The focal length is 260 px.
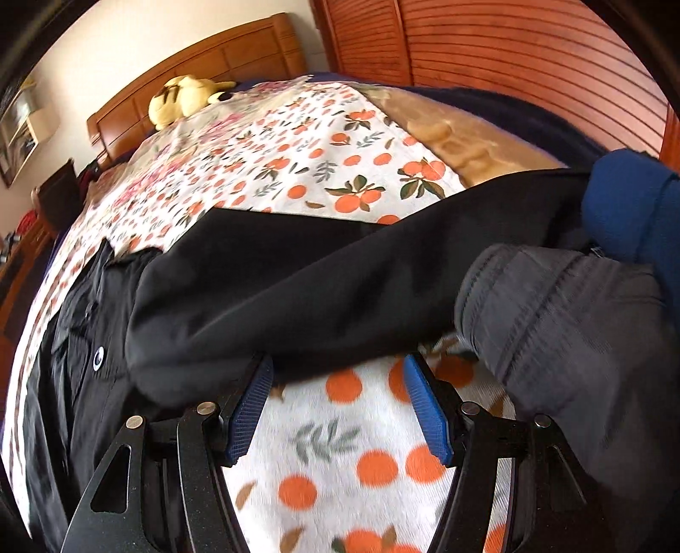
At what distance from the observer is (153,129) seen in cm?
104.7

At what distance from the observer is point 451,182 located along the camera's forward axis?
179 millimetres

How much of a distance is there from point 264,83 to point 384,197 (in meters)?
1.377

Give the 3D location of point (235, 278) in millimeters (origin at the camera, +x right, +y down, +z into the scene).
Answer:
(-64, -8, 155)

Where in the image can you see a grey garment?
(565, 323)

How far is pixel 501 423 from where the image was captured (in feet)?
0.206

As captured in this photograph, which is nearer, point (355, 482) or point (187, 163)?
point (355, 482)

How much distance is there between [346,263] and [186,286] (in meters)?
0.108

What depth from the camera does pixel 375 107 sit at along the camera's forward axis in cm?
29.0

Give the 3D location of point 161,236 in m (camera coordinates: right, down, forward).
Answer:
(-0.235, -0.071, 0.287)

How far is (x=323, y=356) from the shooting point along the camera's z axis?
0.403ft

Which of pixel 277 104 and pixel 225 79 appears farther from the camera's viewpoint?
pixel 225 79

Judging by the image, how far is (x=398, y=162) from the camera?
0.210m

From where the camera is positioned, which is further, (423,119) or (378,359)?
(423,119)

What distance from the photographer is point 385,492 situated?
87mm

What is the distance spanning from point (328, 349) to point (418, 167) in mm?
168

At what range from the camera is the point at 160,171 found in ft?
1.809

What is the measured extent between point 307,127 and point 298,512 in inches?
16.12
